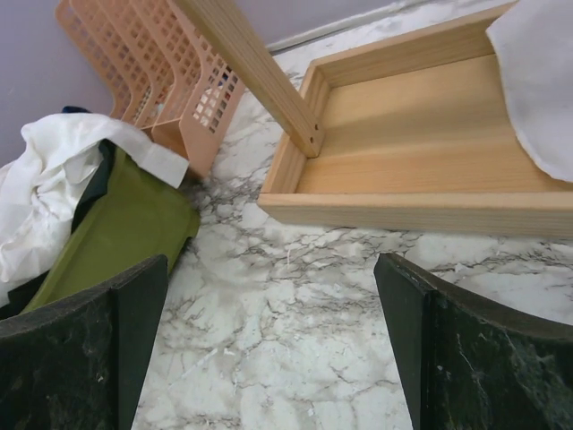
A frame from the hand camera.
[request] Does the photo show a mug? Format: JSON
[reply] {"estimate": false}
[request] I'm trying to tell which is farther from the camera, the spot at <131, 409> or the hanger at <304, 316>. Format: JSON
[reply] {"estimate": null}
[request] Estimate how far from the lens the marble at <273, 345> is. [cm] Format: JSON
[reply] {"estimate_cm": 38.9}
